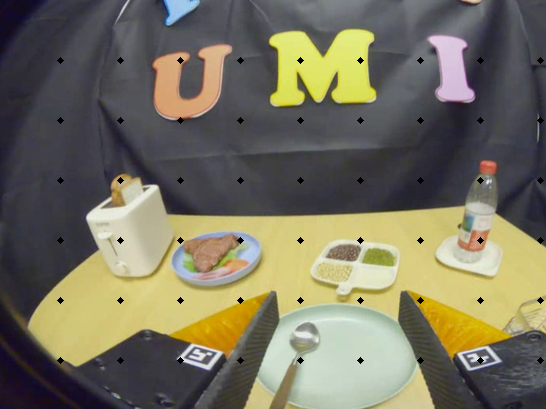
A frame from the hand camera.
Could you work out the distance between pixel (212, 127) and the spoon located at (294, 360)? 0.781 meters.
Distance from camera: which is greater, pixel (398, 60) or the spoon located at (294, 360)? Pixel (398, 60).
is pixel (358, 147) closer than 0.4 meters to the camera No.
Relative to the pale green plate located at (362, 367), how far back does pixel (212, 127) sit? 0.573 meters.
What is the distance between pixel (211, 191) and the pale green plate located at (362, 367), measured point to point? 0.769 meters.
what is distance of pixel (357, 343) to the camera 0.275 meters.
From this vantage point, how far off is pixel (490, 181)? 0.318 meters.
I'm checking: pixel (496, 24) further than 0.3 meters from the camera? Yes.
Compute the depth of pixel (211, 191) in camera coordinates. 0.881 meters.
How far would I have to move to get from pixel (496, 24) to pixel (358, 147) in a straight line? 0.890 meters.
